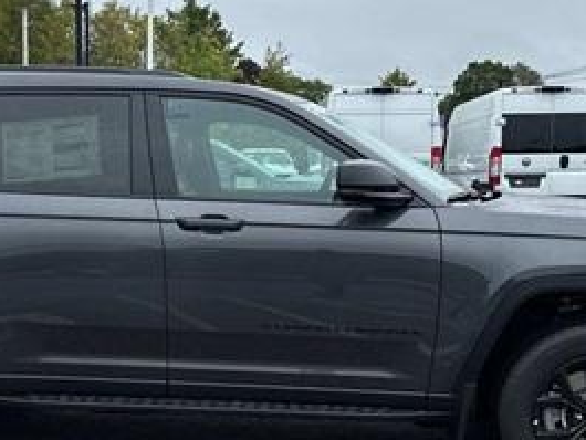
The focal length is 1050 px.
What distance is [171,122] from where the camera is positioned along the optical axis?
466 centimetres

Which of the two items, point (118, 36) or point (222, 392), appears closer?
point (222, 392)

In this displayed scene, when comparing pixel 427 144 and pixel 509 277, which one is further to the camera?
pixel 427 144

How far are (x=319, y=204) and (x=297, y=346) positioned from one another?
611 mm

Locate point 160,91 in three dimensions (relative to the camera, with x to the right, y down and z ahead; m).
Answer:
(-0.59, -0.57, 4.70)

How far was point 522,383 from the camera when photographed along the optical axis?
446 centimetres

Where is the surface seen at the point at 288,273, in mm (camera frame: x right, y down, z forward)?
(-20, 225, 4433)

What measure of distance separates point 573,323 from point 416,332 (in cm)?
71

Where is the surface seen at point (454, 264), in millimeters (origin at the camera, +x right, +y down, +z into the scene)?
(672, 187, 4434)

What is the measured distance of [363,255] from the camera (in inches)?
174

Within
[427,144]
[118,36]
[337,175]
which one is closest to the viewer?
[337,175]

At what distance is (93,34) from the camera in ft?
171

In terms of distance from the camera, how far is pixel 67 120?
15.3 feet

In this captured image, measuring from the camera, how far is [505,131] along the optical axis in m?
18.8

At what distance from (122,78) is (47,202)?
2.15ft

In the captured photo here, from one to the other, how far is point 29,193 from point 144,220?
0.55 meters

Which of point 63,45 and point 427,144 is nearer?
point 427,144

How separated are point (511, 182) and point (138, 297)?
15.1 metres

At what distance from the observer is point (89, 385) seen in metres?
4.58

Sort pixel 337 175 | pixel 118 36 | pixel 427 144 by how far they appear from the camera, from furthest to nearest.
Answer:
1. pixel 118 36
2. pixel 427 144
3. pixel 337 175

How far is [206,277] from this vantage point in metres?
4.46

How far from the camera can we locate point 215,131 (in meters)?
4.67

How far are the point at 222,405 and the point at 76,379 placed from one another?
2.15ft
